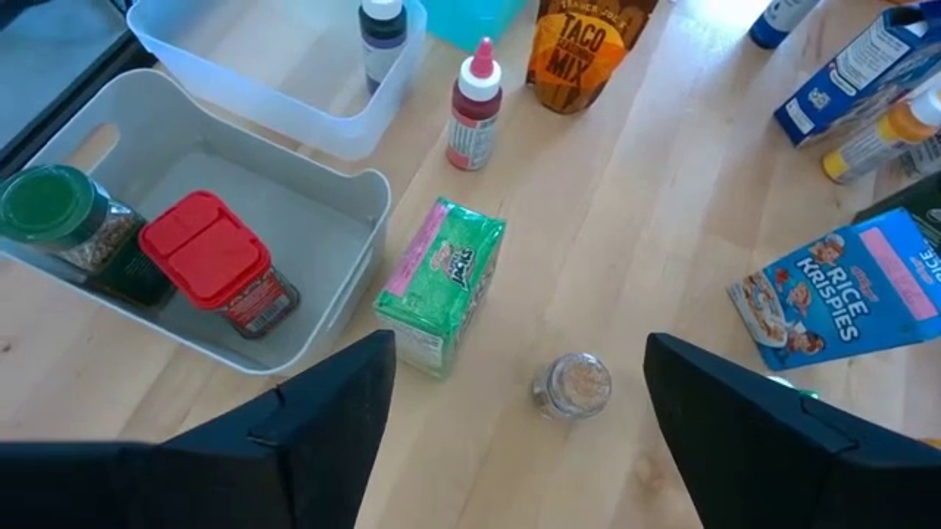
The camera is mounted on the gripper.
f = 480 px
toward the green-lidded jar located at x=63, y=218, the camera-relative depth direction for the taco-mix pouch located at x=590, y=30: closer
The horizontal direction the red-capped bottle must move in the image to reach the red-lidded jar located at x=200, y=244 is left.
Vertical direction in the photo, the red-capped bottle to the green-lidded jar located at x=63, y=218: down.
Vertical direction in the photo, the taco-mix pouch to the green-lidded jar located at x=63, y=218: down.
Left/right direction to push the taco-mix pouch to the green-lidded jar located at x=63, y=218: left.
The vertical direction in the picture that takes the red-capped bottle to the red-lidded jar located at x=200, y=244 is down.
